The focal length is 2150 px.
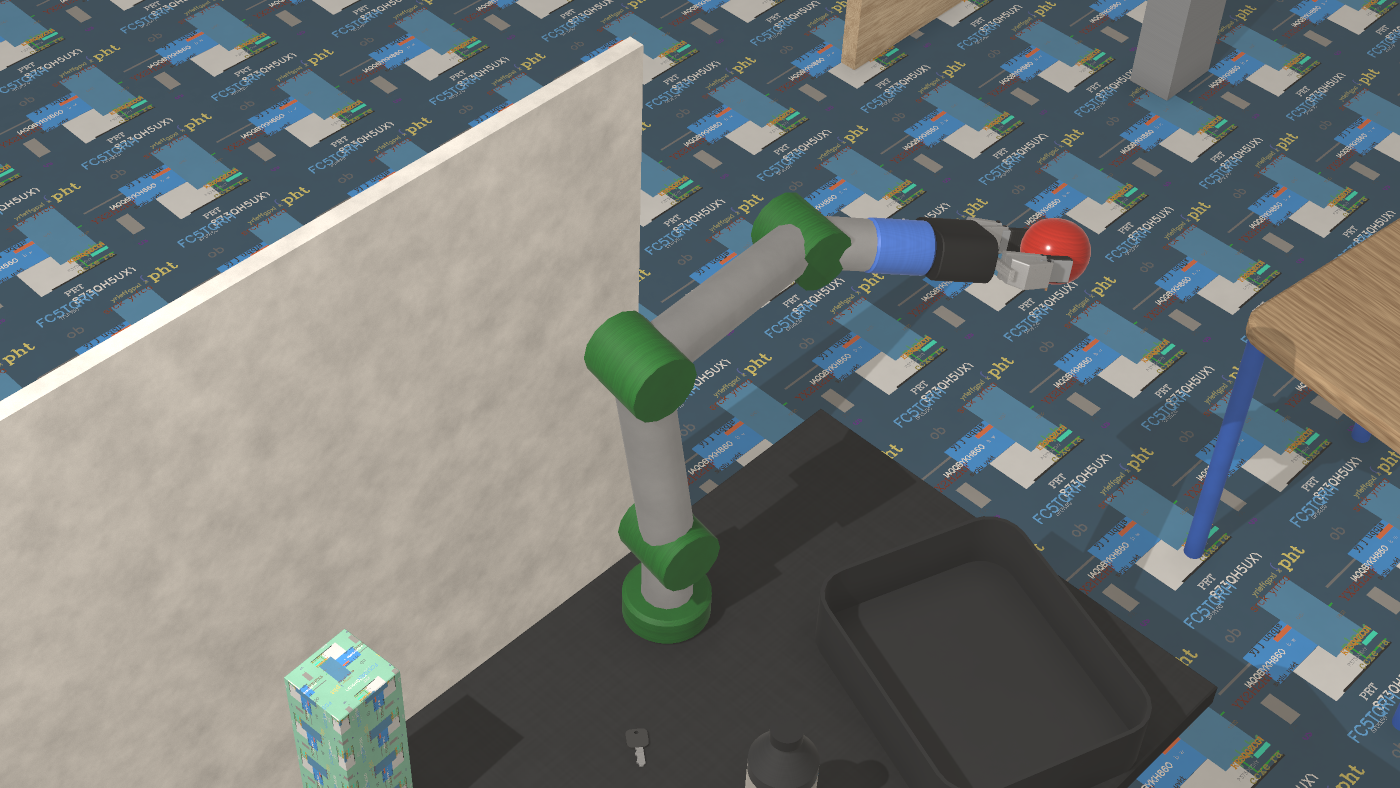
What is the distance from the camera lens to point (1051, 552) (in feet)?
10.19

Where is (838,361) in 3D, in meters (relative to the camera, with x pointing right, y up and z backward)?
(0.217, 0.051, -3.364)

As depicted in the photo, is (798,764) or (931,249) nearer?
(798,764)

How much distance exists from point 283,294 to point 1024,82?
213.1cm

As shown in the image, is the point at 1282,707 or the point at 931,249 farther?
the point at 1282,707

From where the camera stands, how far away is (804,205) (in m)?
2.09

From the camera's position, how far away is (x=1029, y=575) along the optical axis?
2154 mm

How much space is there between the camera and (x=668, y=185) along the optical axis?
3.64 meters

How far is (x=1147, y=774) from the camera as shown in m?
2.85

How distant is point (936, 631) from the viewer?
213.6 cm

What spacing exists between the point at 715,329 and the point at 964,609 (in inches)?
17.39

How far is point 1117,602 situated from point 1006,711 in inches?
40.15

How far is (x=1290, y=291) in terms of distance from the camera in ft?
9.29

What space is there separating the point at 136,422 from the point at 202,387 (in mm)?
74

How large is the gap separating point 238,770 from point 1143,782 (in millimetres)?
1184

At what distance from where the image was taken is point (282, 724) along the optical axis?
8.025 ft

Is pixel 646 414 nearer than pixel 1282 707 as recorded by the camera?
Yes

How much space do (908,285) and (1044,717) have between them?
150.5 centimetres

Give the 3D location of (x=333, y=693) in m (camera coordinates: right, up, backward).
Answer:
(-0.308, -0.251, -1.802)

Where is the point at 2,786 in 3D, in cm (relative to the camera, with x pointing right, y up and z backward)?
(-69.2, -38.9, -212.8)

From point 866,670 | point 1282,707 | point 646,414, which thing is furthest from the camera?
point 1282,707

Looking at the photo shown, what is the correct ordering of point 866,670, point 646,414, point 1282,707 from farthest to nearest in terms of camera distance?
point 1282,707
point 866,670
point 646,414

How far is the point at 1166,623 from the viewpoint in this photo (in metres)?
3.02
